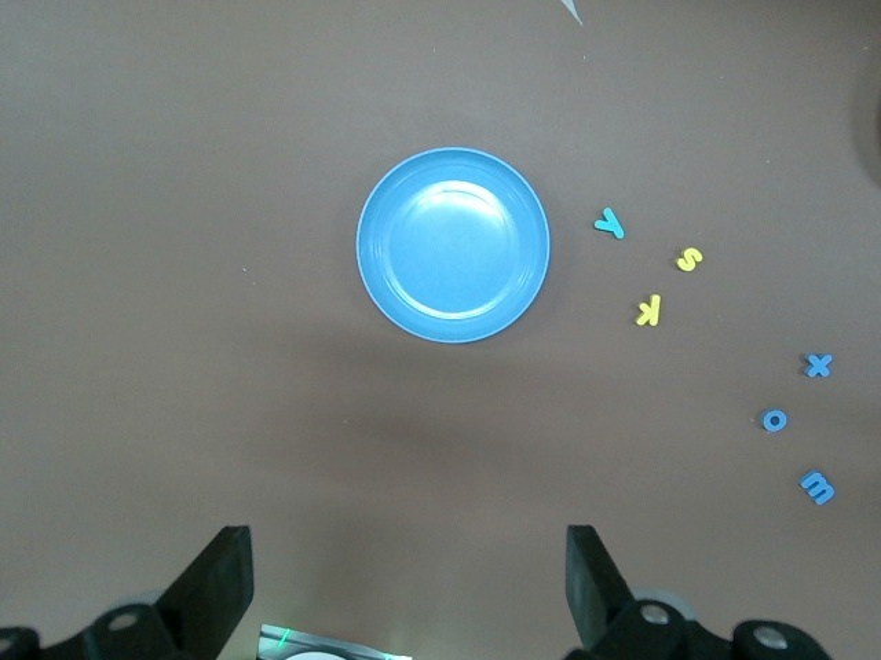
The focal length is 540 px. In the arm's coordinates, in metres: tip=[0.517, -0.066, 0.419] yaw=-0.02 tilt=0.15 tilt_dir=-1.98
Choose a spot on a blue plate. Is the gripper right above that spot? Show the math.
Blue plate: at (454, 237)
Spot straight below the gripper: (457, 307)
Gap right in the picture: about -0.001 m
Gap up in the picture: about 0.074 m
Picture right, in the arm's axes = (cos(yaw), sin(yaw)) = (cos(-0.02), sin(-0.02)) = (1.000, -0.020)
Picture up, in the arm's axes = (-sin(yaw), cos(yaw)) = (0.020, 1.000)
Move = gap right * picture right + gap up * picture up = -0.001 * (1.000, -0.020) + 0.074 * (0.020, 1.000) = (0.000, 0.074) m
Goal = tip + move = (0.517, -0.066) + (0.000, 0.074) = (0.517, 0.008) m
Distance to move = sqrt(0.000^2 + 0.074^2) = 0.074 m
Lined up (within 0.02 m)? 0.074 >= 0.02, so no
